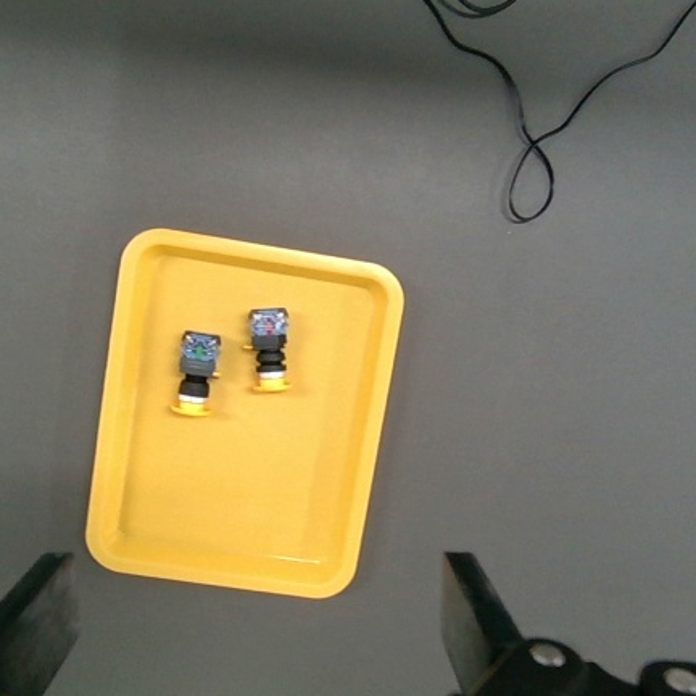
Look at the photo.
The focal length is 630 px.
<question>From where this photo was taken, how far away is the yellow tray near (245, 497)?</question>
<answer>About 63.3 centimetres from the camera.</answer>
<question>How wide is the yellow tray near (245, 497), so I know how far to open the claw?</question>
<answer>It measures about 26.7 centimetres.</answer>
